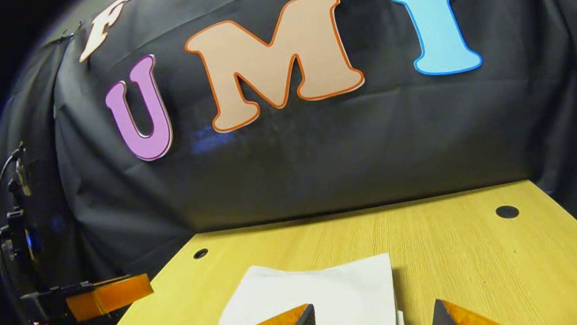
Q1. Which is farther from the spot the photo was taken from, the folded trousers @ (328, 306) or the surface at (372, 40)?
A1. surface at (372, 40)

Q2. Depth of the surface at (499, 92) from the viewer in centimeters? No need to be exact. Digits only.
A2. 41

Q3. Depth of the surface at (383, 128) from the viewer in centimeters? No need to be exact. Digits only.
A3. 54

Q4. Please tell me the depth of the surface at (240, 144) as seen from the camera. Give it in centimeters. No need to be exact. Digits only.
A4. 64

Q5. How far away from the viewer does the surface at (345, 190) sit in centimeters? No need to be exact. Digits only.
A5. 61

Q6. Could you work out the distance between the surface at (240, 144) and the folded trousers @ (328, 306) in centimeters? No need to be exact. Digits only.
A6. 46

